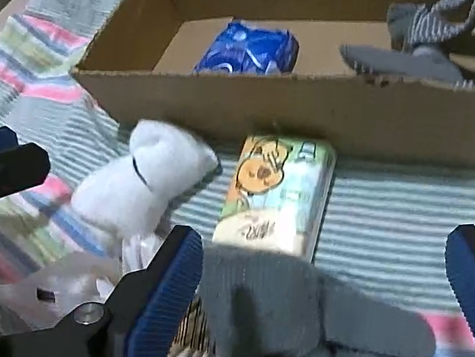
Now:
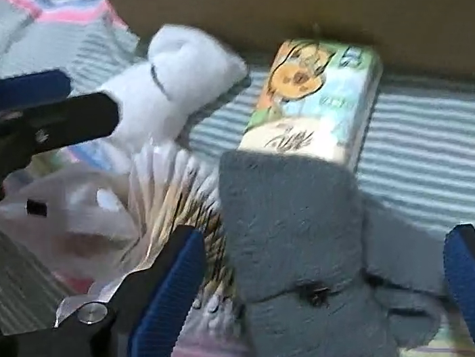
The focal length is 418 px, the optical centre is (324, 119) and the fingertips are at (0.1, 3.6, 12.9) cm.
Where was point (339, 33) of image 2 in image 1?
[296, 129]
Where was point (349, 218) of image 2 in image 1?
[307, 299]
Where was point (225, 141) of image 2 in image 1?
[201, 225]
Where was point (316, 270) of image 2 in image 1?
[283, 341]
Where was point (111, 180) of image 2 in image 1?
[107, 271]
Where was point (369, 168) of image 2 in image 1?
[327, 248]
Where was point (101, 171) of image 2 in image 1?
[99, 263]
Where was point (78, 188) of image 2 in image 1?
[80, 278]
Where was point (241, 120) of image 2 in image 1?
[215, 206]
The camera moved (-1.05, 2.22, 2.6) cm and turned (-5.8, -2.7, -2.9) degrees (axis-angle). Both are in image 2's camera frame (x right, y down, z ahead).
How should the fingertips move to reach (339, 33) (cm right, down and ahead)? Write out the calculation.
Match in image 1: (296, 129)
Lens distortion: small
Corrected for the turn = (296, 129) rotated by (5.8, 2.7, 2.9) degrees = (316, 86)
Parallax in y = 86 - 33 = 53 px
Pixels from centre = 86 - 119 = -33 px
Depth = (focal length * move down - pixels from centre * move ahead) / parallax = (418 * 2.22 - (-33) * 2.6) / 53 = (927.96 - (-85.8)) / 53 = 1013.76 / 53 = 19.1 cm
Right of the camera = (x - centre x) * depth / focal length = (339 - 324) * 19.1 / 418 = 0.7 cm
Down from the camera = (y - centre y) * depth / focal length = (33 - 119) * 19.1 / 418 = -3.9 cm
Offset = (right, down, depth) - fingertips = (0.7, -3.9, 19.1) - (0.1, 3.6, 12.9) = (0.6, -7.5, 6.2) cm
Between the fingers? no
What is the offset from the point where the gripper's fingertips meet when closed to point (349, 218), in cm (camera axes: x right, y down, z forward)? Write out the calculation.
Match in image 1: (307, 299)
Lens distortion: too large to triangulate
Depth ≈ 13.1 cm
Right of the camera = (x - centre x) * depth / focal length = (349 - 324) * 13.1 / 418 = 0.8 cm
Down from the camera = (y - centre y) * depth / focal length = (218 - 119) * 13.1 / 418 = 3.1 cm
Offset = (right, down, depth) - fingertips = (0.8, 3.1, 13.1) - (0.1, 3.6, 12.9) = (0.7, -0.5, 0.2) cm
Between the fingers? yes
